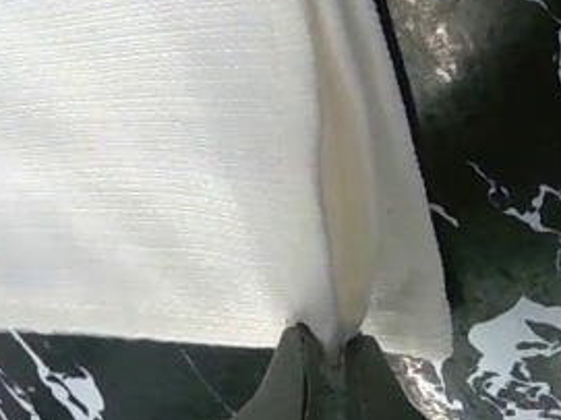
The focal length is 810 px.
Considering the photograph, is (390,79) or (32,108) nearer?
(390,79)

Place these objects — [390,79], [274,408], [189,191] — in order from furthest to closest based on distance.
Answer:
1. [189,191]
2. [390,79]
3. [274,408]

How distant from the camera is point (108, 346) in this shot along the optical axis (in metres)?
0.214

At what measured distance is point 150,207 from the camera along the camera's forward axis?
0.154 metres

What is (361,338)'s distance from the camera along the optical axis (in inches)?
5.54

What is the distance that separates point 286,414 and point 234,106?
0.055 m

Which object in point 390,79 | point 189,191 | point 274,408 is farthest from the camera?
point 189,191

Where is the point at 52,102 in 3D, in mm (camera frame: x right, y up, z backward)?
(-41, 19, -152)

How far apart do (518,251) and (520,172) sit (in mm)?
16

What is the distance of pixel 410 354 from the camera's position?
0.159 meters

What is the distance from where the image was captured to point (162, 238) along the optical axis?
0.518 feet

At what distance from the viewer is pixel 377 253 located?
137 mm

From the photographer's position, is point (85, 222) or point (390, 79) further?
point (85, 222)

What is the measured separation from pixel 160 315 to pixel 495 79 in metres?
0.090

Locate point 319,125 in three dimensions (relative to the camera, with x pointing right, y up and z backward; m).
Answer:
(0.006, 0.013, -0.129)

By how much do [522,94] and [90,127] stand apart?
0.078 meters

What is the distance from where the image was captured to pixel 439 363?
0.162m

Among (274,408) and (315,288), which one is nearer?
(274,408)

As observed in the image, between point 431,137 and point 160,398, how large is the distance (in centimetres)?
12.2

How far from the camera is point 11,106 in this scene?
15.8 cm

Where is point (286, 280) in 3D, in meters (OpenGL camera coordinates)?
(0.001, -0.013, -0.148)

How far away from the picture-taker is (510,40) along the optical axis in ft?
0.378
